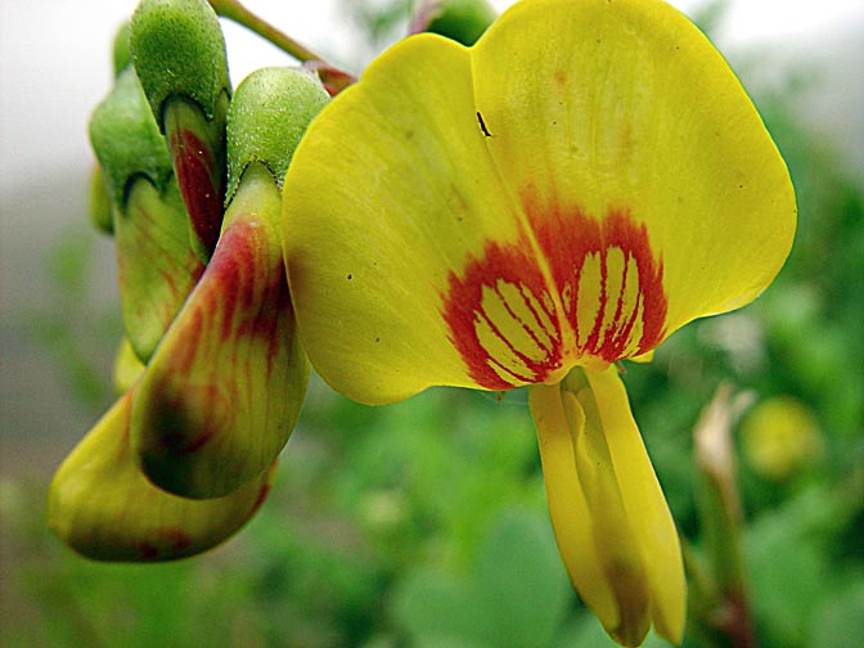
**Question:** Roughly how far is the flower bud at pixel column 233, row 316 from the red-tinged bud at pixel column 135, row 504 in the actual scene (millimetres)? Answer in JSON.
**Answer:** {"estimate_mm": 13}

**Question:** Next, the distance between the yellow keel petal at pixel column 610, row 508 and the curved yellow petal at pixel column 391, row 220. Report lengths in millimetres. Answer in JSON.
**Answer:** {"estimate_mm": 16}

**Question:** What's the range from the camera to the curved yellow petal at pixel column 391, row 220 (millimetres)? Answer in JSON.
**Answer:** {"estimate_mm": 52}

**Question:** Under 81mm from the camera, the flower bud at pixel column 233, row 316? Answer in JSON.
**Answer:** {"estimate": true}

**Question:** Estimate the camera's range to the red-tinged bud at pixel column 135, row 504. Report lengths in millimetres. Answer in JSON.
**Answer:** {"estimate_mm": 60}

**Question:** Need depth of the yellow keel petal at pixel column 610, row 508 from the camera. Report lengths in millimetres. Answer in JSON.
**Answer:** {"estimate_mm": 58}

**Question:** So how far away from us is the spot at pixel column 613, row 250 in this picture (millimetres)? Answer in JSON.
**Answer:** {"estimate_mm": 54}

